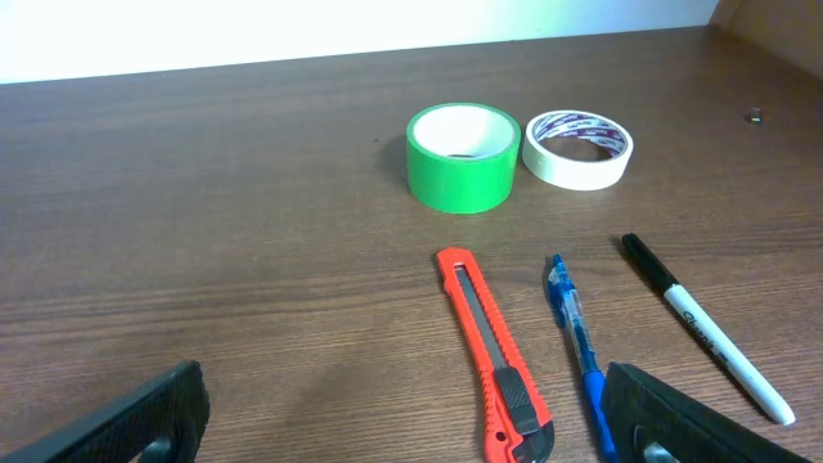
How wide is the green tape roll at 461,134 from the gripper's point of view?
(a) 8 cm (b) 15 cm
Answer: a
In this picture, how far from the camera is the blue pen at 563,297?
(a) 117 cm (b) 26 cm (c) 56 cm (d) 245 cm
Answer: b
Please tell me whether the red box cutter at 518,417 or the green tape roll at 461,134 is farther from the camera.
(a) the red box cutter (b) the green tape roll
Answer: b
